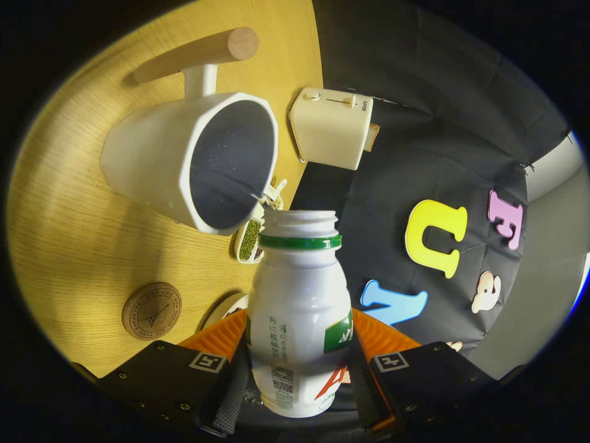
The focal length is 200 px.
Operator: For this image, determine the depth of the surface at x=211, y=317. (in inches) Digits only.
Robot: 10.6
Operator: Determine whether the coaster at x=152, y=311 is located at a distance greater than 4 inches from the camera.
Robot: Yes.
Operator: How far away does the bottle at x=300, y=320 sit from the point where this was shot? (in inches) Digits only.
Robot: 3.0
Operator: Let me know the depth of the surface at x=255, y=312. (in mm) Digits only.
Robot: 85
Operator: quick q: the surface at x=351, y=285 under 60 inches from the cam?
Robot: Yes.
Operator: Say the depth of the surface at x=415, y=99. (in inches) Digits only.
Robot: 26.7
